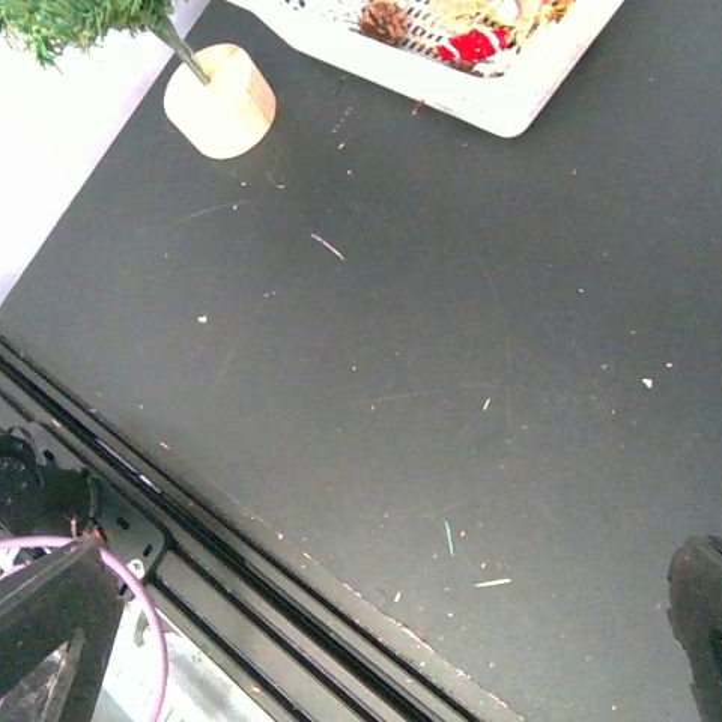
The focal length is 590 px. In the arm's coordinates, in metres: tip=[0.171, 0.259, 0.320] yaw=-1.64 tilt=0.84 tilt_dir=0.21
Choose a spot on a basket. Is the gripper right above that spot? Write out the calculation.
Basket: pixel (501, 104)
Going straight down, the gripper lands at: (538, 571)
Gap right in the picture ≈ 0.008 m (measured in the arm's xy plane; from this camera angle, the point appears left of the landing spot)
Gap up in the picture ≈ 0.313 m
Picture right, in the arm's axes = (cos(yaw), sin(yaw)) = (cos(-1.64), sin(-1.64)) = (-0.069, -0.998)
Picture up, in the arm's axes = (-sin(yaw), cos(yaw)) = (0.998, -0.069)
Move = gap right × picture right + gap up × picture up = 0.008 × (-0.069, -0.998) + 0.313 × (0.998, -0.069) = (0.312, -0.030) m
Target = tip + move = (0.171, 0.259) + (0.312, -0.030) = (0.483, 0.229) m
Distance to move = √(0.312² + (-0.030)²) = 0.313 m
Lined up (within 0.02 m)? 0.313 ≥ 0.02, so no
